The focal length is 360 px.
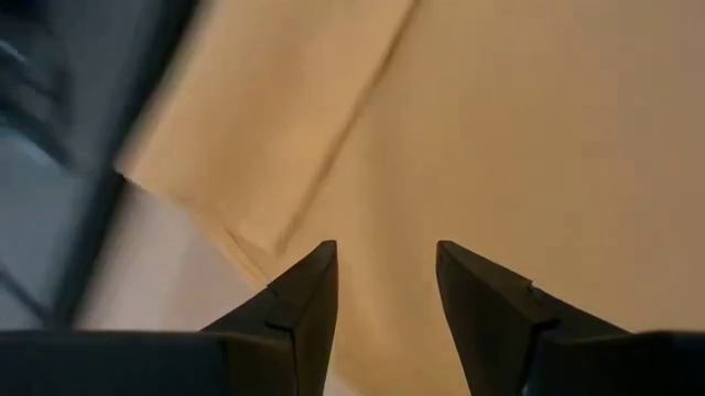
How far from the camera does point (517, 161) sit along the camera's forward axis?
0.563 ft

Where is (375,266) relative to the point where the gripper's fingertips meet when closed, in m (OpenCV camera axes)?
(0.001, 0.017, 0.087)

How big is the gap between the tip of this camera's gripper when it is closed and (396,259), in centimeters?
8.5

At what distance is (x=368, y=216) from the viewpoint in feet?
0.649

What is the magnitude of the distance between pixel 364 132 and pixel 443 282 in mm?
116

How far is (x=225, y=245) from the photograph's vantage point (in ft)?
0.761

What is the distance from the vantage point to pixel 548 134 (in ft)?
0.547

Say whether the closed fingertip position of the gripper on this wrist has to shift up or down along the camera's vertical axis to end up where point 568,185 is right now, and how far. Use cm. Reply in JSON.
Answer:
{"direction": "up", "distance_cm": 2.7}

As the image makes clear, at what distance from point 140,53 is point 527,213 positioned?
259 mm

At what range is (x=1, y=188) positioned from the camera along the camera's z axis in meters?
0.287

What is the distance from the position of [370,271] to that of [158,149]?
0.175m

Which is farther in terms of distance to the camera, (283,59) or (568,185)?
(283,59)

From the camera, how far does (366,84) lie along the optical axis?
0.198 meters

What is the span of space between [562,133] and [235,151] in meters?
0.185

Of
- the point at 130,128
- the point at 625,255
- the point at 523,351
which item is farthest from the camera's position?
the point at 130,128

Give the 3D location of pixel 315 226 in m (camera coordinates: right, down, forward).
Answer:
(-0.023, 0.014, 0.209)

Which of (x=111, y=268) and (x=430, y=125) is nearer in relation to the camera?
(x=430, y=125)

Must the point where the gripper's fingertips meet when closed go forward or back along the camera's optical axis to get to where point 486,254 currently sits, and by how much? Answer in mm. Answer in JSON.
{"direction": "forward", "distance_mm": 67}

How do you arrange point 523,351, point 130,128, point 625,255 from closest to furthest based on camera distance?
1. point 523,351
2. point 625,255
3. point 130,128

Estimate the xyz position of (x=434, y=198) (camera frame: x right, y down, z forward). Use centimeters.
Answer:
(4.1, -0.2, 18.5)

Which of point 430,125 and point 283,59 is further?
point 283,59

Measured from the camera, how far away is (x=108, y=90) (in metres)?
0.251

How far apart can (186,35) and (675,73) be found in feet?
0.897

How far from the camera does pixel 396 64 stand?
7.57 inches

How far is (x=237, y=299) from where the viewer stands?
229 millimetres

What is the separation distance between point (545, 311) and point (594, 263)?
0.401 feet

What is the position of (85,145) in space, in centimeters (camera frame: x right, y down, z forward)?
(-19.7, -4.1, 25.7)
